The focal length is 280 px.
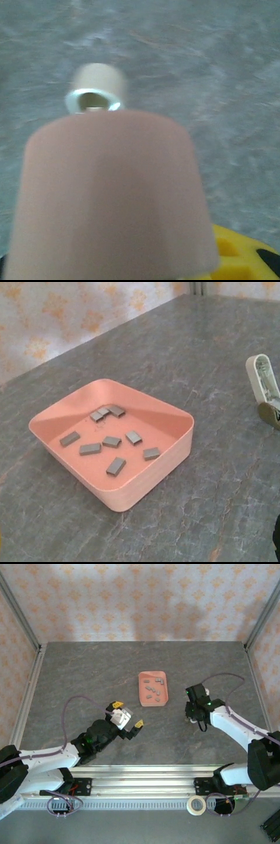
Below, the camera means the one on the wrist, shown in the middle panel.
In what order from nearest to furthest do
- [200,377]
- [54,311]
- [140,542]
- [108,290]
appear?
[140,542], [200,377], [54,311], [108,290]

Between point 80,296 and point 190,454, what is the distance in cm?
46.1

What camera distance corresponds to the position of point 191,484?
29.1cm

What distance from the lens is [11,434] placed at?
0.42 meters

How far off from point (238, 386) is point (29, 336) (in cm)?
41.9

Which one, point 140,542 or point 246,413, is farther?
point 246,413

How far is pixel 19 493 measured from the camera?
0.32m

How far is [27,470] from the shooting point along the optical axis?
0.35 meters

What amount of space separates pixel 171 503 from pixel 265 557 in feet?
0.30

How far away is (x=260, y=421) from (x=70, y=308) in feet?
1.52

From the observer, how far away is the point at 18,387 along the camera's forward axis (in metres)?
0.54

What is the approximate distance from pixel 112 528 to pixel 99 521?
0.02 m

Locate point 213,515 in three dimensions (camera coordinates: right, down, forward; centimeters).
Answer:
(6.7, 8.5, 26.0)

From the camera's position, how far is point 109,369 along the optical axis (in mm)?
525

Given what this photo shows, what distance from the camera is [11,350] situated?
55.5 cm

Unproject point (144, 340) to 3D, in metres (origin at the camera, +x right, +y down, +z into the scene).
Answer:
(0.009, -0.171, 0.597)

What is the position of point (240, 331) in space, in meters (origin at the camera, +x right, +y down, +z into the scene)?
(0.192, -0.174, 0.549)

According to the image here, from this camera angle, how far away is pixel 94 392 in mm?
409

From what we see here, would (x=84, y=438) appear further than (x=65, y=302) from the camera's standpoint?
No

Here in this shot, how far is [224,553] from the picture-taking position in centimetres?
23.2

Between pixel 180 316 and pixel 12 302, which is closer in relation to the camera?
pixel 12 302

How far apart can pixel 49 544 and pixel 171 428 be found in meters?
0.18

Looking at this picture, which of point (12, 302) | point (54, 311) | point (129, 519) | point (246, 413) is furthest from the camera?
point (54, 311)
